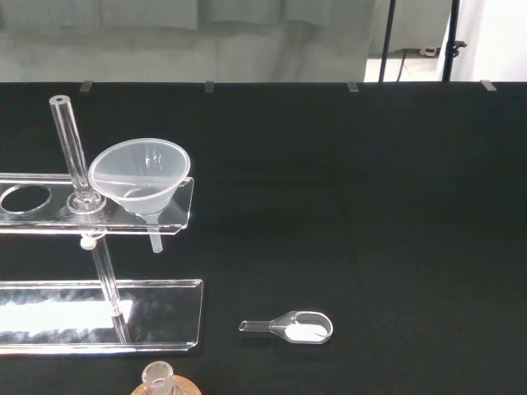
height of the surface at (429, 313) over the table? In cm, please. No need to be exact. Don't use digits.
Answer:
zero centimetres
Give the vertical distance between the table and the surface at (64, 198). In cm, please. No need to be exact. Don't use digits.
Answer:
eighteen centimetres
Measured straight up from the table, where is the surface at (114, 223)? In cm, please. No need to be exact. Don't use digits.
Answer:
eighteen centimetres
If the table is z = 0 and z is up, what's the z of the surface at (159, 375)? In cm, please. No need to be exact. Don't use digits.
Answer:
six centimetres
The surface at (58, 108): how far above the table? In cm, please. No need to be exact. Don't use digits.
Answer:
twenty-eight centimetres
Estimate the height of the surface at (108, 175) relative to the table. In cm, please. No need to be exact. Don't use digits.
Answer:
twenty centimetres
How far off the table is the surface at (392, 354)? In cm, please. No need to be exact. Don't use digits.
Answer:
zero centimetres
